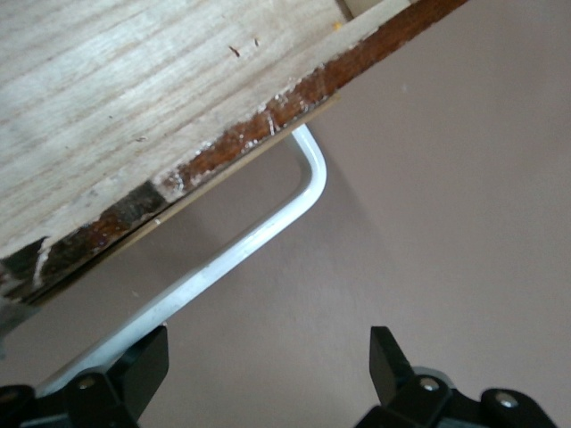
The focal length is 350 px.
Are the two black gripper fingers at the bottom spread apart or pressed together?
Spread apart
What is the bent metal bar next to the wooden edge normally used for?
It is a handle, used for pulling something open or shut.
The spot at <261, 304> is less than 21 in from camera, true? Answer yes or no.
Yes.
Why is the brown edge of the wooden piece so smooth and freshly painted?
It isn't; the brown edge looks rough and worn, with pale chips and marks.
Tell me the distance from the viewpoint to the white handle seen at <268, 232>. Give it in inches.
The depth of the white handle seen at <268, 232> is 5.9 in.
